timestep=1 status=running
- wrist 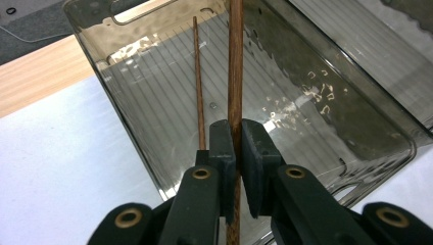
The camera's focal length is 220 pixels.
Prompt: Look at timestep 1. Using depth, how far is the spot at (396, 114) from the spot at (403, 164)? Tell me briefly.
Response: roughly 1.4 inches

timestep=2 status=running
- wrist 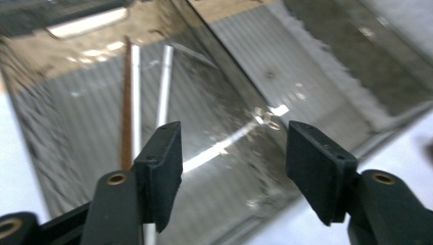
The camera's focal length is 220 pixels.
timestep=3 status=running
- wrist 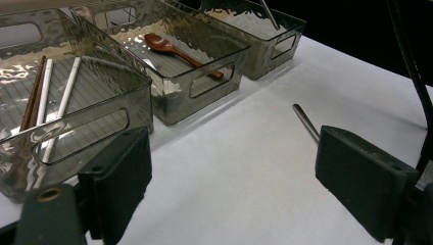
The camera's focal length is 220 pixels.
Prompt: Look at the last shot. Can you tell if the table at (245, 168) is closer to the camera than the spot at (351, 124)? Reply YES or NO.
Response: YES

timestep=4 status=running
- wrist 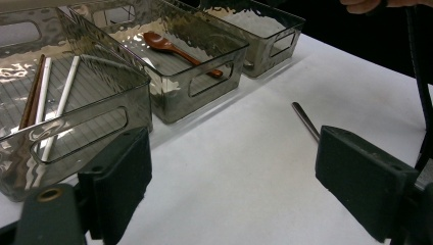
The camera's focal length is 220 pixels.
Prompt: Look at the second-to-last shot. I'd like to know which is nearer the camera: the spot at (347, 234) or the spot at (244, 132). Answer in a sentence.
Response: The spot at (347, 234) is nearer.

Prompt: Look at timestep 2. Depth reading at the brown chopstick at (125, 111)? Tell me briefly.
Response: Roughly 9.4 inches.

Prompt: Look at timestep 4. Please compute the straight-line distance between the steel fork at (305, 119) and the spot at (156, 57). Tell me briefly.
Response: 11.1 inches

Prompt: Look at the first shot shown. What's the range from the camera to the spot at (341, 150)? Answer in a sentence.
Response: I'd say 8.5 inches.

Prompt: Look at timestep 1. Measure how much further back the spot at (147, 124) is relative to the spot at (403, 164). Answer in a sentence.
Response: The gap is 3.6 inches.

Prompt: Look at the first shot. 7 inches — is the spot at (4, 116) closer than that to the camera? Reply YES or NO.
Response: NO

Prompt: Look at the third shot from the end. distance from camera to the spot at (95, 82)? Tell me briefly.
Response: Looks like 10.0 inches.

